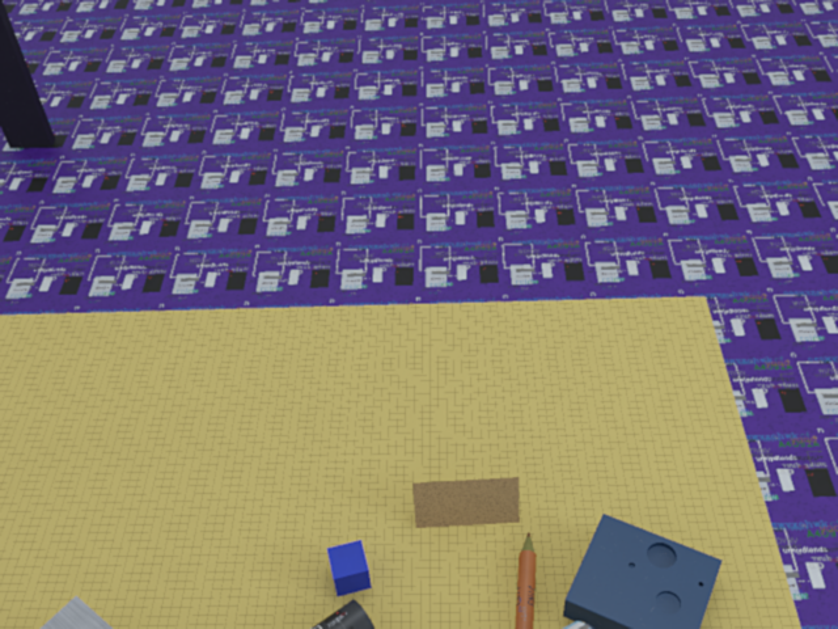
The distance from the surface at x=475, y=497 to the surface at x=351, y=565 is 145 mm.
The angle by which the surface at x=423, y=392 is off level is 0°.
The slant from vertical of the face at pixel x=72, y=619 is 90°.
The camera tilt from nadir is 44°.
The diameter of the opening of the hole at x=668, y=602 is 23 mm.
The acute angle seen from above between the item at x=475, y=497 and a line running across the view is 2°.
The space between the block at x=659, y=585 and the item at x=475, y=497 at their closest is 78 mm.
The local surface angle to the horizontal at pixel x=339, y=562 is 0°.
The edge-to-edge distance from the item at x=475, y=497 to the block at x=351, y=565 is 62 mm.
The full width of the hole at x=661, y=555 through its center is 28 mm.
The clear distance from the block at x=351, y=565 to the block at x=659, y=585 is 188 mm.
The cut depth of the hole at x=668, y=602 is 4 mm.
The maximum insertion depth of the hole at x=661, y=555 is 6 mm.
